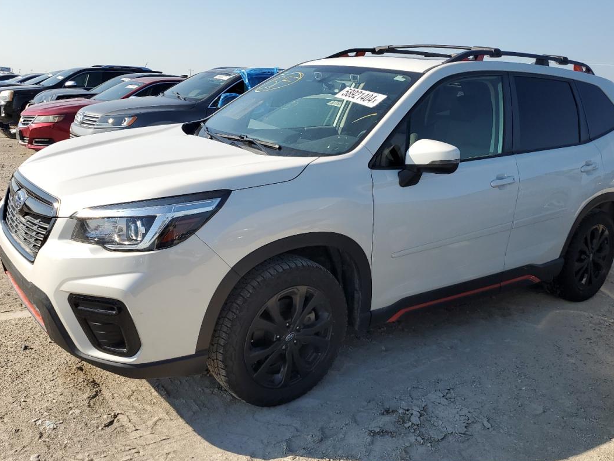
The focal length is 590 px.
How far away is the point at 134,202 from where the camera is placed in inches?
105

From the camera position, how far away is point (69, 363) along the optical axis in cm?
351

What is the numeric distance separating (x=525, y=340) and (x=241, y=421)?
222 centimetres

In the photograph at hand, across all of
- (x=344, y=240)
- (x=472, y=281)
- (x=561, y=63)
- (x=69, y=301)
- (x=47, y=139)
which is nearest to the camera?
(x=69, y=301)

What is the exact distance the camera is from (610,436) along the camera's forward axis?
3136 mm

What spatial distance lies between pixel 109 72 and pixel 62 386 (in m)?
12.9

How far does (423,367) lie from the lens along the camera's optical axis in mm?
3716

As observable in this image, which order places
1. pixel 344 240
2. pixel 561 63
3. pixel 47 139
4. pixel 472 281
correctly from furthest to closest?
pixel 47 139 → pixel 561 63 → pixel 472 281 → pixel 344 240

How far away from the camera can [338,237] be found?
3114 millimetres

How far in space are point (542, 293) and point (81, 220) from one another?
3887 millimetres

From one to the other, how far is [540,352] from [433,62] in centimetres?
209

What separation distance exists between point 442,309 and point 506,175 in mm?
1237

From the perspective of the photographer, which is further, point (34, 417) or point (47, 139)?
point (47, 139)

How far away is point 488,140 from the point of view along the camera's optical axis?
12.6 ft

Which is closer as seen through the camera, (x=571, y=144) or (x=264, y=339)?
(x=264, y=339)

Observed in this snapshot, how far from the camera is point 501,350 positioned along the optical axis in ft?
13.2

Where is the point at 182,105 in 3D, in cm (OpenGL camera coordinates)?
(-184, 184, -878)

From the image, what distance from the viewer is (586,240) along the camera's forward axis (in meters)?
4.64

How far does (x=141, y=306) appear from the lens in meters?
2.59

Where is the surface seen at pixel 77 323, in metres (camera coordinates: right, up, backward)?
(-1.04, -0.42, -2.70)

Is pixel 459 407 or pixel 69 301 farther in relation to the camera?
pixel 459 407

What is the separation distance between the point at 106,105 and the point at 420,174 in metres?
7.05

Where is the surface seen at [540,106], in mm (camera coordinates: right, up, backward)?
(1664, 882, -4195)
